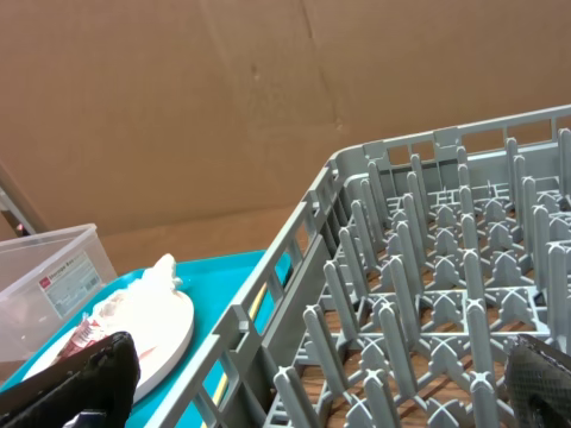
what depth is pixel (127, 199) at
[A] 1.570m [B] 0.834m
[B]
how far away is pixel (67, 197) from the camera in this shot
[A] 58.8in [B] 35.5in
[B]
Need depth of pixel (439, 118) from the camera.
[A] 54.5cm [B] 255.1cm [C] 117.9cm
[A]
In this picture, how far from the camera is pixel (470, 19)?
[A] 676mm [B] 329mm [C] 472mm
[C]
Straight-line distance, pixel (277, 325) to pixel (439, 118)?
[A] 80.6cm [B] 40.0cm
[B]
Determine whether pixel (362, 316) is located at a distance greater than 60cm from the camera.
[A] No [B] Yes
[A]
